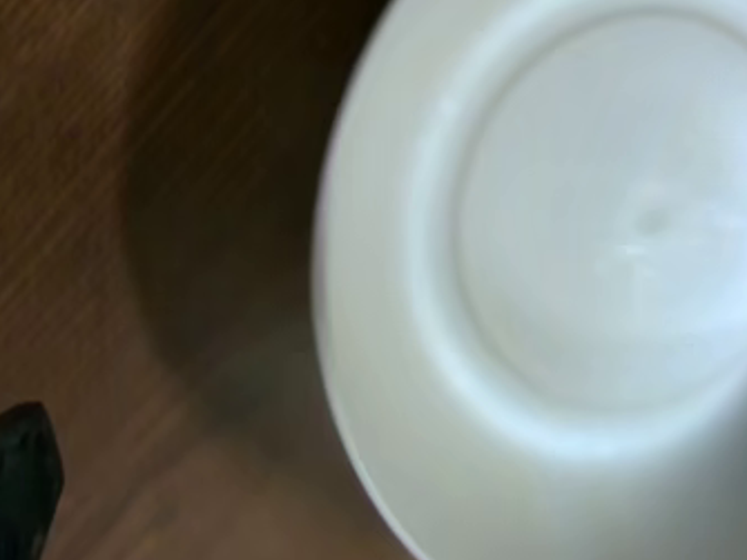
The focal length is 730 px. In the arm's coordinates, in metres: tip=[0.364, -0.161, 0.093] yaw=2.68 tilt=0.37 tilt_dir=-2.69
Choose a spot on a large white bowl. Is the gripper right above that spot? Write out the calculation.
Large white bowl: at (716, 170)
Where the gripper would land: (331, 290)
Offset right in the picture: about 0.116 m
Offset up in the picture: about 0.022 m
Picture right, in the arm's axes = (cos(yaw), sin(yaw)) = (cos(2.68), sin(2.68)) = (-0.895, 0.445)
Picture up, in the arm's axes = (-sin(yaw), cos(yaw)) = (-0.445, -0.895)
Move = offset right * picture right + offset up * picture up = 0.116 * (-0.895, 0.445) + 0.022 * (-0.445, -0.895) = (-0.114, 0.032) m
Target = tip + move = (0.364, -0.161) + (-0.114, 0.032) = (0.250, -0.129) m
Distance to move = sqrt((-0.114)^2 + 0.032^2) = 0.118 m
Lined up (within 0.02 m)? 0.118 >= 0.02, so no
